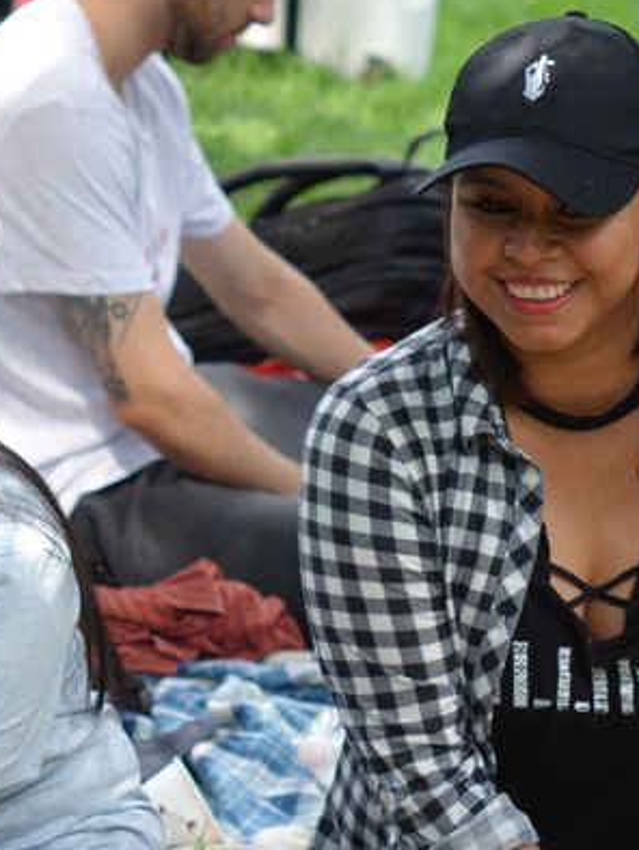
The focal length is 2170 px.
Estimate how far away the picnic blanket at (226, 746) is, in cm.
337.3
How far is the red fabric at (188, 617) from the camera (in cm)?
359.6
